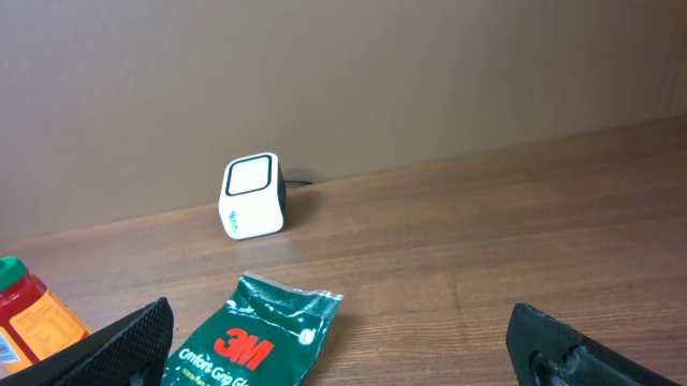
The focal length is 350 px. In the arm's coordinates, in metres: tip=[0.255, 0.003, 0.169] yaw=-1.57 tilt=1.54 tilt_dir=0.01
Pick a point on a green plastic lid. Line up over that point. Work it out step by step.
Green plastic lid: at (17, 269)
Spot straight below the gripper: below the picture
Offset right in the picture ≈ -0.235 m
Offset up in the picture ≈ 0.117 m
Picture right, in the arm's axes = (cos(yaw), sin(yaw)) = (cos(-1.57), sin(-1.57)) = (0.001, -1.000)
Picture up, in the arm's axes = (-sin(yaw), cos(yaw)) = (1.000, 0.001)
Move = offset right × picture right + offset up × picture up = -0.235 × (0.001, -1.000) + 0.117 × (1.000, 0.001) = (0.117, 0.235) m
Goal = tip + move = (0.255, 0.003) + (0.117, 0.235) = (0.372, 0.238) m
Length of the move = √(0.117² + 0.235²) = 0.263 m
Lined up before the move (within 0.02 m)? 0.263 ≥ 0.02, so no
